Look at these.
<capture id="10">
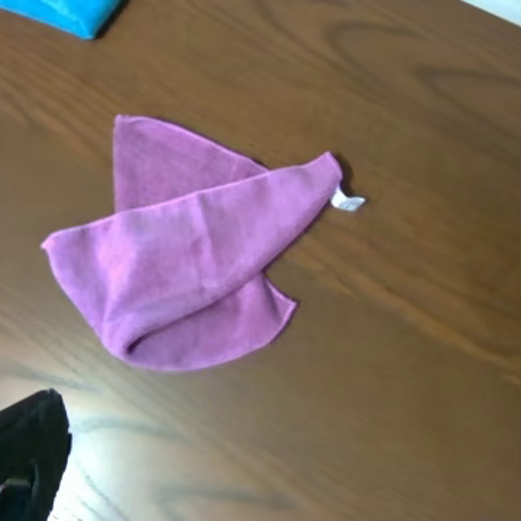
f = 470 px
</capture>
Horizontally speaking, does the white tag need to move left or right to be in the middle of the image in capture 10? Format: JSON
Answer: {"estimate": "left"}
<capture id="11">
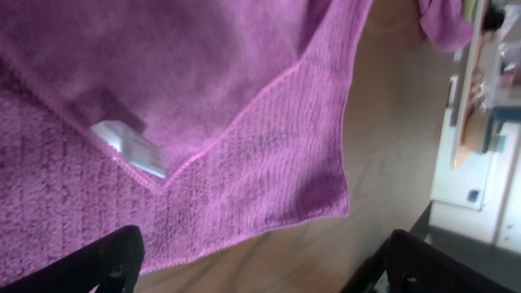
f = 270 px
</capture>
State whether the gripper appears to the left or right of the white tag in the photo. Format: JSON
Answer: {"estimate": "right"}
